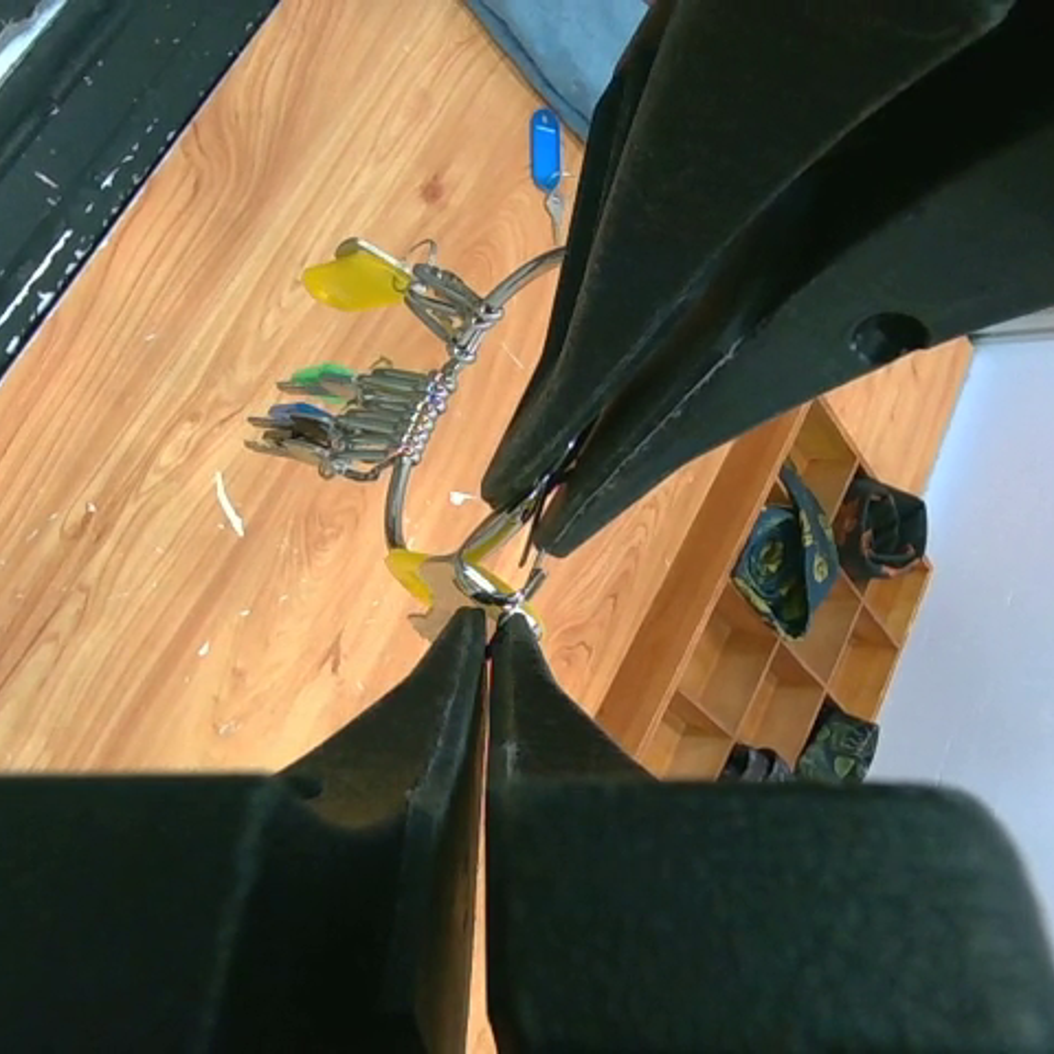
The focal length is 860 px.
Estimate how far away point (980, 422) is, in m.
0.88
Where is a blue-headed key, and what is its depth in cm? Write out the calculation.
Position in the image: (539, 143)
Edge pixels: (546, 108), (546, 214)
Size in pixels = 214 - 108 = 106 px
Actual size ≈ 6.3 cm
Distance = focal length * actual size / size in pixels = 860 * 6.3 / 106 = 51.1 cm
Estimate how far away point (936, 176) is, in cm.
7.7
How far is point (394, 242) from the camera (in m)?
0.47
